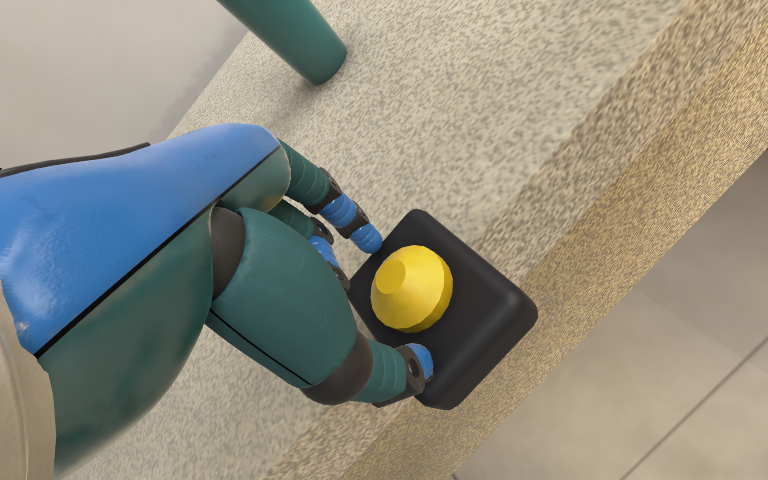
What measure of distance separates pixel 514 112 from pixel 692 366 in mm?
784

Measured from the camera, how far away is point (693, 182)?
1.388ft

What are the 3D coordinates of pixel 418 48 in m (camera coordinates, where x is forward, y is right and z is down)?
(0.345, 0.031, -0.171)

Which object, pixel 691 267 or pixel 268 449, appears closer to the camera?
pixel 268 449

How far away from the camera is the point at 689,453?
70.1 centimetres

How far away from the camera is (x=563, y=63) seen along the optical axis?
0.243 metres

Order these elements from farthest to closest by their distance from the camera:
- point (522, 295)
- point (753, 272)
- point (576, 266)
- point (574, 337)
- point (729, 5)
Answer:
1. point (753, 272)
2. point (574, 337)
3. point (576, 266)
4. point (729, 5)
5. point (522, 295)

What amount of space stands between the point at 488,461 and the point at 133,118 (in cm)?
102.7

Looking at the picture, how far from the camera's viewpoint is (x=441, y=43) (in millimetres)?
328

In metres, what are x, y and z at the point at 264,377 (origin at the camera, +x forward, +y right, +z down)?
(0.287, -0.088, 0.102)

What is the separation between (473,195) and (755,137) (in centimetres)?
43.0

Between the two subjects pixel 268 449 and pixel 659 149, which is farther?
pixel 659 149

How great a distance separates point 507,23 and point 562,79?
8.3 centimetres

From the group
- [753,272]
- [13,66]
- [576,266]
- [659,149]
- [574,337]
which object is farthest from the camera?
[753,272]

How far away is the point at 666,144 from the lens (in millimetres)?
347

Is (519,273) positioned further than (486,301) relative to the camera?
Yes

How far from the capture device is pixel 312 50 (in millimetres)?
391

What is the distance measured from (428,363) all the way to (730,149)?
47.9 cm

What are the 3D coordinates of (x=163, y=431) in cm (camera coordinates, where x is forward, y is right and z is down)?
(33.4, -19.0, 16.5)

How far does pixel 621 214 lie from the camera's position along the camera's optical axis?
0.376 meters

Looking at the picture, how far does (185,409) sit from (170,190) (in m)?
0.325

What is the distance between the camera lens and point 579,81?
231mm

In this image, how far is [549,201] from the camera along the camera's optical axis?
24.6cm
